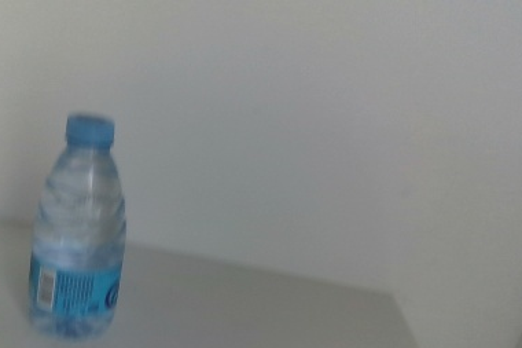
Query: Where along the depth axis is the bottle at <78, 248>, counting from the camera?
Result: approximately 43.5 centimetres
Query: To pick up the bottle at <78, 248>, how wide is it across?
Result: approximately 6.5 centimetres
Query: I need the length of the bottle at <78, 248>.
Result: approximately 16.3 centimetres
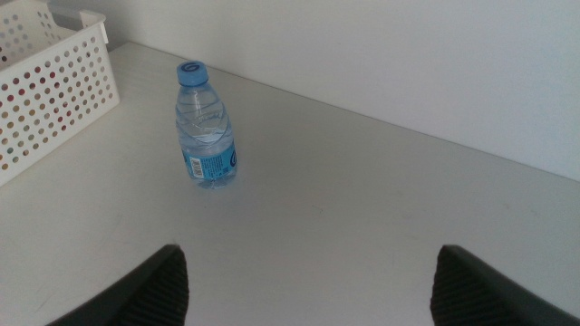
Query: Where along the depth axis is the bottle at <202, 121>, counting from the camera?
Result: approximately 46.4 centimetres
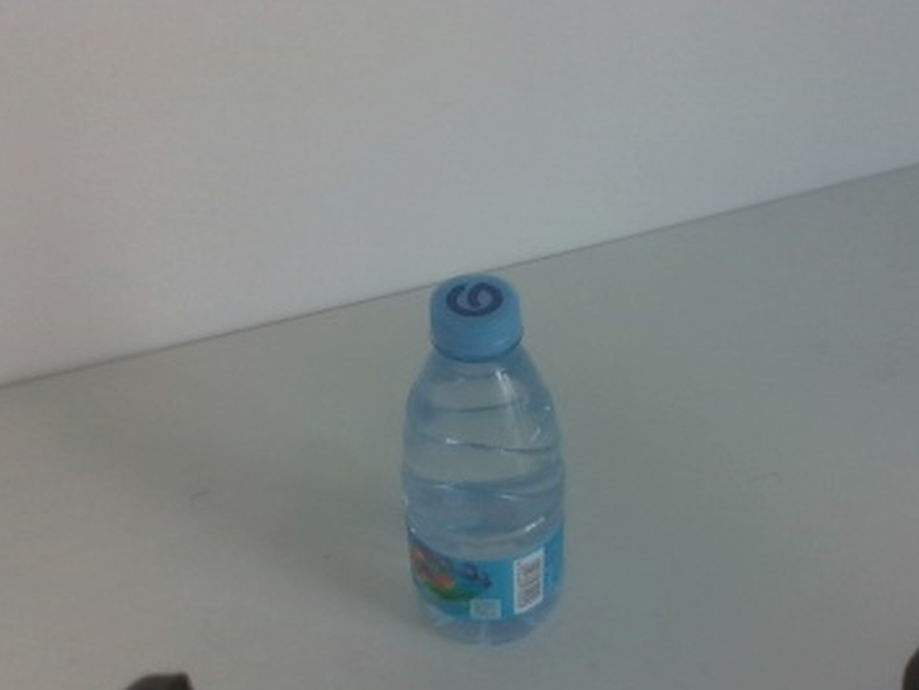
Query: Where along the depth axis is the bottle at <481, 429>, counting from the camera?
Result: approximately 42.3 centimetres
